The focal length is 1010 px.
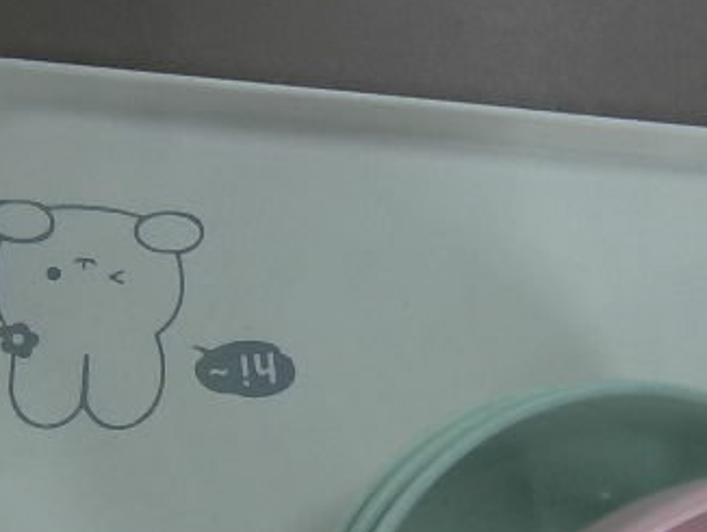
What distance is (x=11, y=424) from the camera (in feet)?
0.889

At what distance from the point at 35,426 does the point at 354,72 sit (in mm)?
137

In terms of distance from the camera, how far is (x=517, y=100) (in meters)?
0.313

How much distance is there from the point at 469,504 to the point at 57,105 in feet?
0.519

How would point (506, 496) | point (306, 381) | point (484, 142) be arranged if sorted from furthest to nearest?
point (484, 142), point (306, 381), point (506, 496)

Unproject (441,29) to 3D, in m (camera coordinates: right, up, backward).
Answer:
(0.026, 0.071, -0.312)

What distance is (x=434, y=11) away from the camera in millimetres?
313

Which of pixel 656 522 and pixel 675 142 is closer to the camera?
pixel 656 522

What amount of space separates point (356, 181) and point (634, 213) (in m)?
0.086

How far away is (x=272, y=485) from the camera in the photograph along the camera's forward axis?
28.1 cm

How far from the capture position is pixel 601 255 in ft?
1.014

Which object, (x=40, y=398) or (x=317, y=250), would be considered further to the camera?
(x=317, y=250)

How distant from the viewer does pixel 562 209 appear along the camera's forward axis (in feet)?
1.014

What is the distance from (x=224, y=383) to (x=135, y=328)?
0.029 metres

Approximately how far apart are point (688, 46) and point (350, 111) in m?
0.112

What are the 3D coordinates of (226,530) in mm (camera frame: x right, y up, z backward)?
(-36, -74, -277)

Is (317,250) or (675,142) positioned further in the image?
(675,142)

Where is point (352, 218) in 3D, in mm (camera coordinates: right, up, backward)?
(0, 14, -297)

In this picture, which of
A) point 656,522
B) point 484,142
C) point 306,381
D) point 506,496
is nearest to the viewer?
point 656,522

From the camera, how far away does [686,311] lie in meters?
0.311

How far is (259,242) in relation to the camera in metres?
0.291

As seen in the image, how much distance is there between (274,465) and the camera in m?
0.282

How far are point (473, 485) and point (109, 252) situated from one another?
11.9 cm
